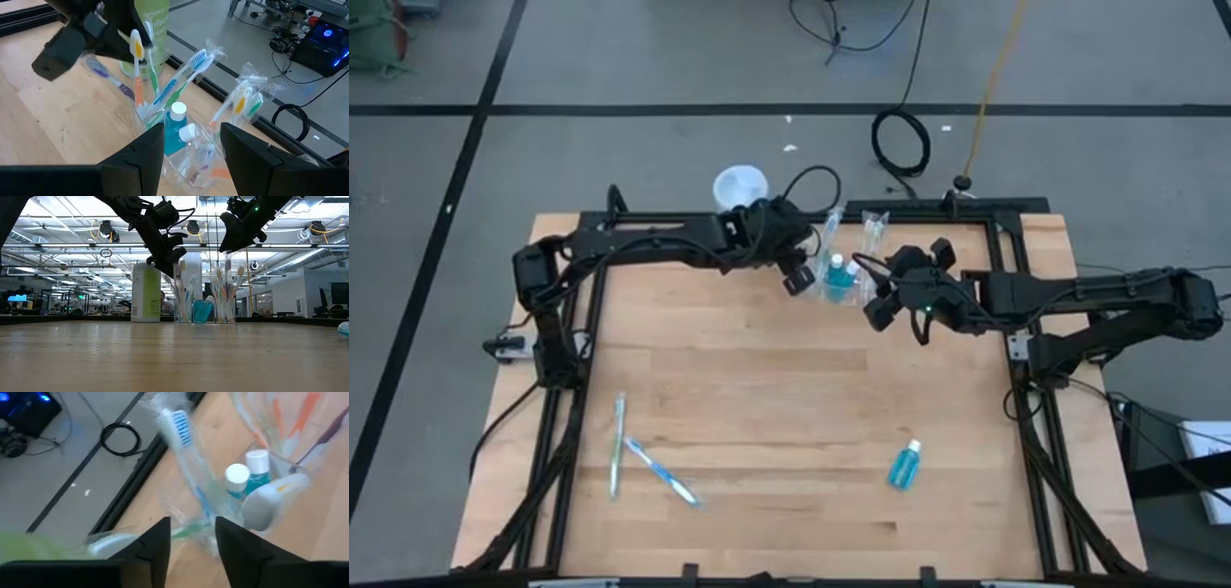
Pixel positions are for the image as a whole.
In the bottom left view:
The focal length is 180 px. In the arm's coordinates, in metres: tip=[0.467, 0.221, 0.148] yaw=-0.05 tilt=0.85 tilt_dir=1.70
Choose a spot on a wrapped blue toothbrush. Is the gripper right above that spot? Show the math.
Wrapped blue toothbrush: pixel (185, 463)
Going straight down, the gripper lands at: (204, 554)
Offset right in the picture ≈ -0.005 m
Offset up in the picture ≈ 0.053 m
Picture right, in the arm's axes = (cos(yaw), sin(yaw)) = (cos(-0.05), sin(-0.05)) = (0.999, -0.050)
Picture up, in the arm's axes = (-sin(yaw), cos(yaw)) = (0.050, 0.999)
Move = offset right · picture right + offset up · picture up = -0.005 · (0.999, -0.050) + 0.053 · (0.050, 0.999) = (-0.002, 0.053) m
New position = tip + move = (0.467, 0.221) + (-0.002, 0.053) = (0.465, 0.274) m
Distance to move = √((-0.002)² + 0.053²) = 0.053 m
Lined up (within 0.02 m)? 0.053 ≥ 0.02, so no
